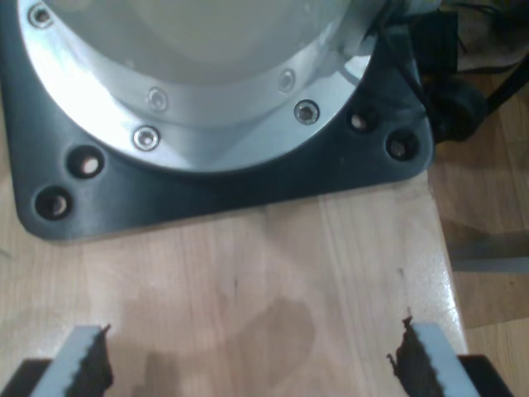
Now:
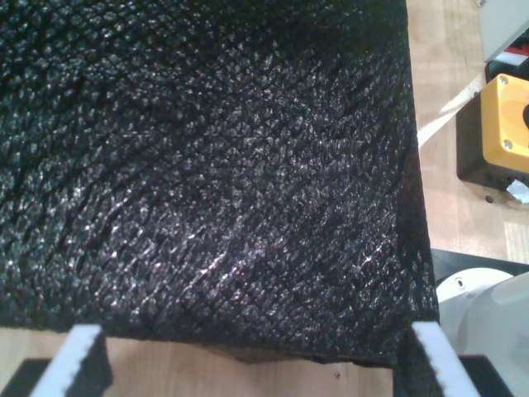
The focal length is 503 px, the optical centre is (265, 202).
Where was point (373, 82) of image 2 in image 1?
out of view
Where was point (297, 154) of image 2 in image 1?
out of view
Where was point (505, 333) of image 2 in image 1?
out of view
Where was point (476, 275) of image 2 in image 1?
out of view
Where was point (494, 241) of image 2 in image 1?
out of view
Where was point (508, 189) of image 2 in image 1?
out of view
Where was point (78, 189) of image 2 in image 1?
out of view
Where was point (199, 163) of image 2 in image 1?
out of view
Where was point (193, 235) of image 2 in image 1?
out of view
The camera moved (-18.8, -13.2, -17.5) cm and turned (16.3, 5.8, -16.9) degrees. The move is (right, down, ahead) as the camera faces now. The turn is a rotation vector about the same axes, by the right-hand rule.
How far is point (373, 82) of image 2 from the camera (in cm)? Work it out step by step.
Same point in image 1: out of view, so can't triangulate
Estimated depth ≈ 32.4 cm
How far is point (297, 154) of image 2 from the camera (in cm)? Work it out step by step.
Same point in image 1: out of view, so can't triangulate
Estimated depth ≈ 28.2 cm
